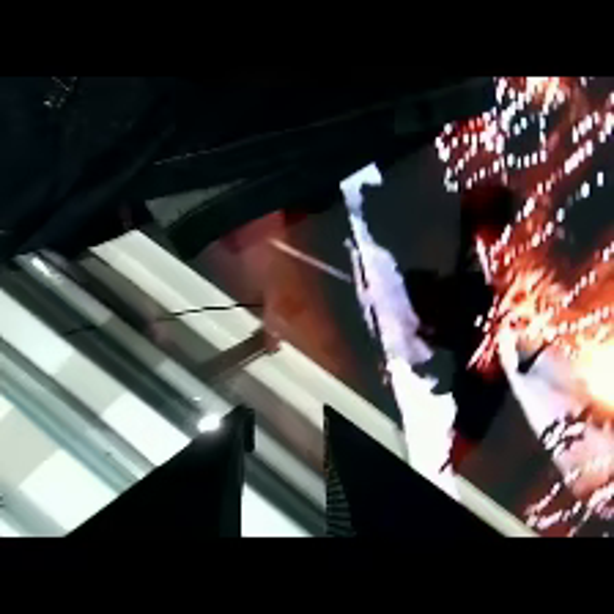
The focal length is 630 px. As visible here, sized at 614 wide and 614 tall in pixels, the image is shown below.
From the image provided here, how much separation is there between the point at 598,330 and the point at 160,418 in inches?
9.52

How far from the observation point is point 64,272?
380mm

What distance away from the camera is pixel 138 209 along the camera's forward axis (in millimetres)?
361

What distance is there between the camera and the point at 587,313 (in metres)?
0.31

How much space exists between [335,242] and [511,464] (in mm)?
149

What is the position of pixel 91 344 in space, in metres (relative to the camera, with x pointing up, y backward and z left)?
(-0.002, -0.380, 0.106)

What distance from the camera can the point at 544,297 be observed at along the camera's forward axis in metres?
0.31

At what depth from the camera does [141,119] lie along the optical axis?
34.9 cm

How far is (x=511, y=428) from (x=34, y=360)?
278mm

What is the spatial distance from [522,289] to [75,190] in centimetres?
25.2

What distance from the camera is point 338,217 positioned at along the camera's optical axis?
0.34 meters

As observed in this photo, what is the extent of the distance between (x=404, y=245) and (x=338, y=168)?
0.05 m

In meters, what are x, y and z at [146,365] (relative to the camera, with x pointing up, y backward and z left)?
(-0.015, -0.375, 0.072)

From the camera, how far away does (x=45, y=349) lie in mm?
384

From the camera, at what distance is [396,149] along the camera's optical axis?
0.32 metres

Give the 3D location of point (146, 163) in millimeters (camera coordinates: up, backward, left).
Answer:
(99, -350, 67)

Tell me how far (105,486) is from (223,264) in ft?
0.53

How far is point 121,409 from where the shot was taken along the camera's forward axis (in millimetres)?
383
